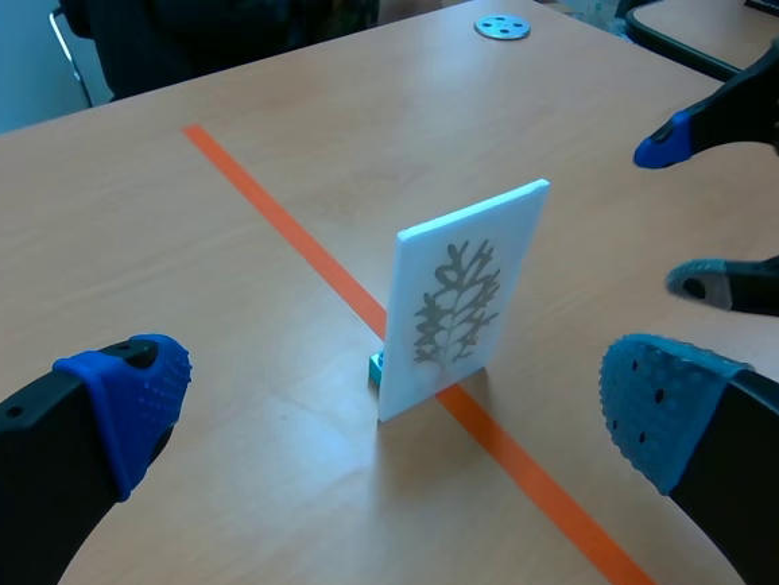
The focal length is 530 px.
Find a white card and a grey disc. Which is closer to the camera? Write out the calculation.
White card: at (458, 262), depth ≈ 26.4 cm
Grey disc: at (503, 27), depth ≈ 73.0 cm
Depths: 26.4 < 73.0
Closer: white card
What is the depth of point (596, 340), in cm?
38.8
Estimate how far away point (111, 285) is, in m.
0.406
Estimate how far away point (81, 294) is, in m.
0.399
